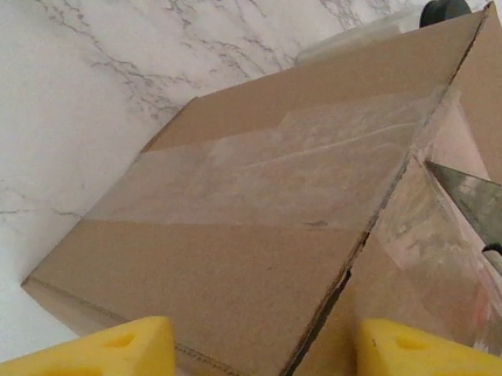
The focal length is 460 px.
Panning which way, right or left, would be a mistake if you want the black cap at pixel column 448, row 8 centred in the shot? left
If one arm comes in from the left edge of the photo and another from the right, which arm is nearer to the black cap at pixel column 448, row 8, right or left? right
